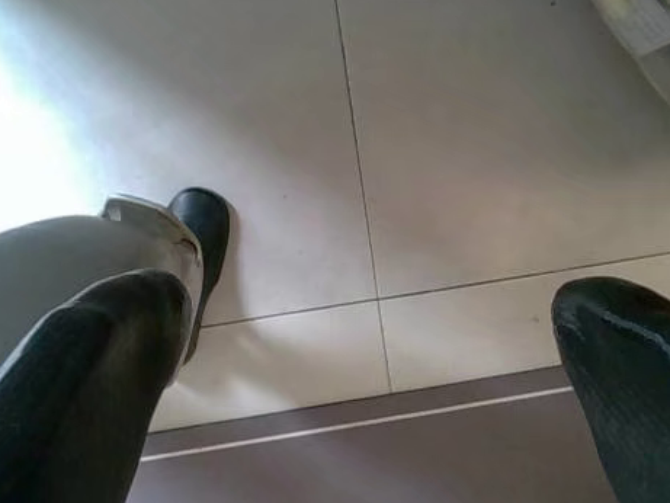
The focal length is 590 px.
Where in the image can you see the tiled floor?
(464, 127)

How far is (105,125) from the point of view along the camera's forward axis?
1.915ft

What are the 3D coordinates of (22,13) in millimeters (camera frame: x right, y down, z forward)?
(-299, -227, 548)

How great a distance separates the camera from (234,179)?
0.607 metres

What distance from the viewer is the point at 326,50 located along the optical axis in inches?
22.74

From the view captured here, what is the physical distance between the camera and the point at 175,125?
0.589 m

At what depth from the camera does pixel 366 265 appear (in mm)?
630

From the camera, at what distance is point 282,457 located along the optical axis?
0.637 m

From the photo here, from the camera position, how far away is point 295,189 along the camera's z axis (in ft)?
2.005

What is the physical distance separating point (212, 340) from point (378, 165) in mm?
262

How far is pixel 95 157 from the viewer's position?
23.28 inches

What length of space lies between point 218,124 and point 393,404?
359mm

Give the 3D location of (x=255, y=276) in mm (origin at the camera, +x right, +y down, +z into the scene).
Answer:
(-86, 27, 633)

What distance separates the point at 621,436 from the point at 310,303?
0.563 m

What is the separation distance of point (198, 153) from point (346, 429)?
1.091ft
